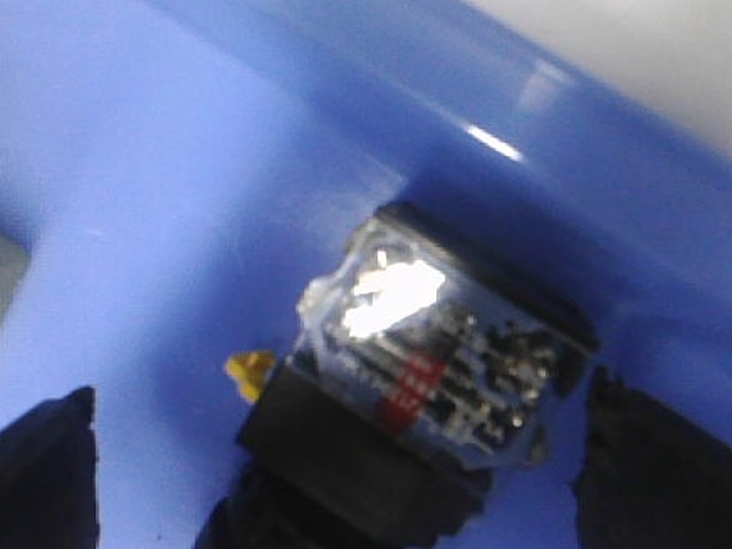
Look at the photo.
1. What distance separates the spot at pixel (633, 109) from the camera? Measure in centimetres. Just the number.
9.9
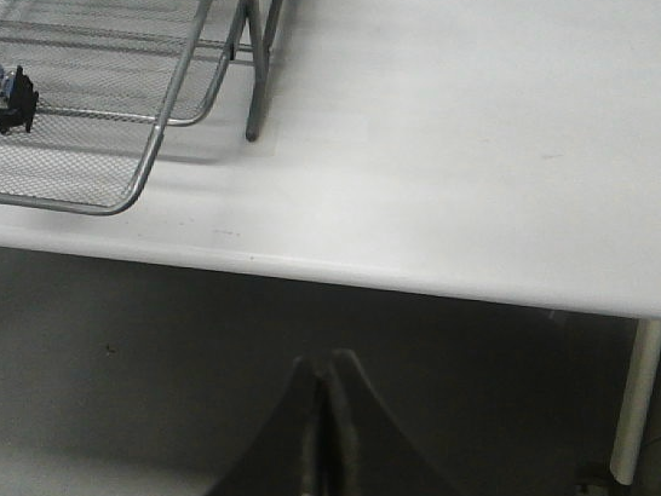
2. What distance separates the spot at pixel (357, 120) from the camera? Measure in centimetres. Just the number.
51.0
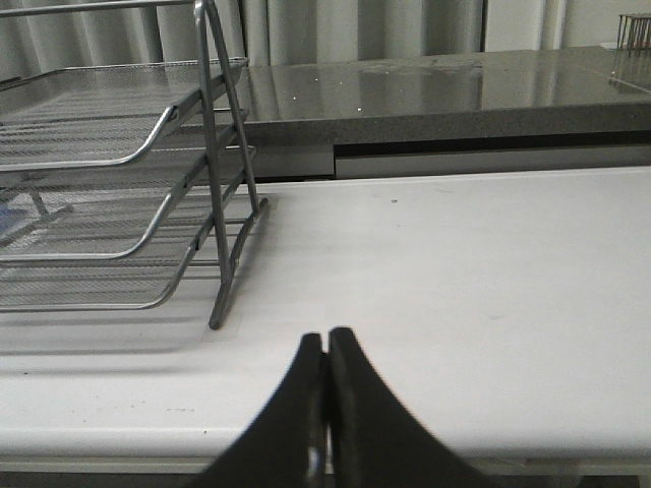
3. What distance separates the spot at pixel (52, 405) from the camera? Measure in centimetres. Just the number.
37.6
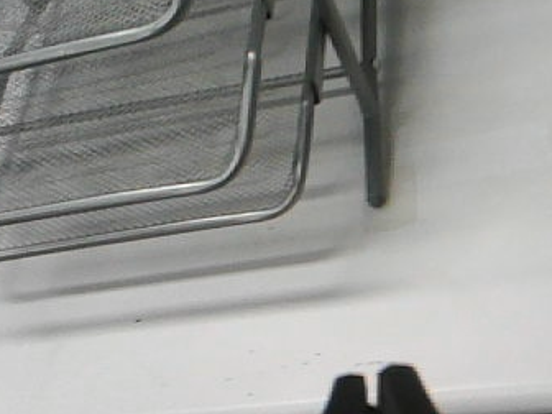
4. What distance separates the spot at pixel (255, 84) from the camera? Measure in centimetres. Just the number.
35.7
